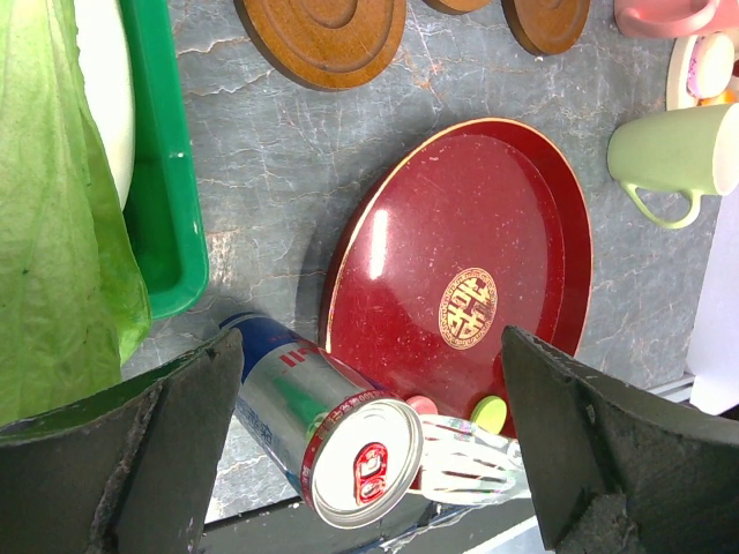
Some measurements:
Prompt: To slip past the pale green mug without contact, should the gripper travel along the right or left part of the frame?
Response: left

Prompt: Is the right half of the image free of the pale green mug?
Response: no

